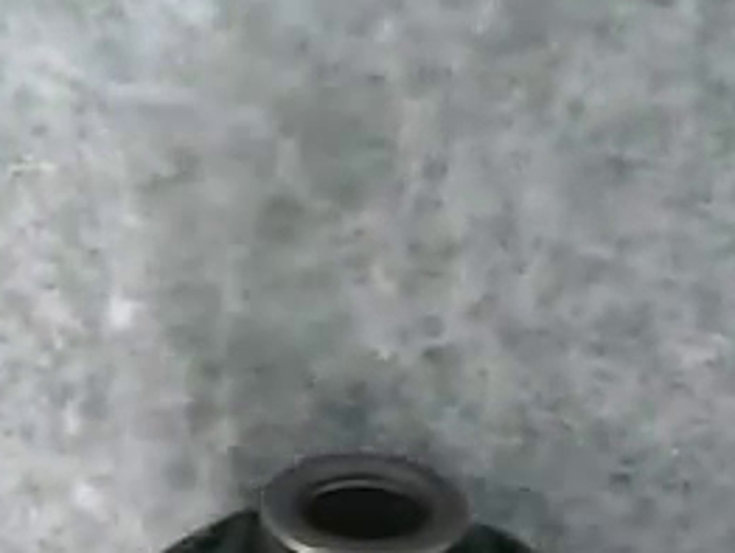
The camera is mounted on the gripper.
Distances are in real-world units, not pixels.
The Euclidean distance from the spot at (618, 217) to the spot at (624, 315) measures 10mm.
The range from the camera to the spot at (85, 158) is 128mm.
The spot at (624, 315) has a depth from the camera of 124mm.
Along the camera's viewing axis, the spot at (579, 343) is 125mm out.
From where the picture was taken, the spot at (618, 217) is about 123mm away.
The distance between the lens and the spot at (155, 268) is 128mm.
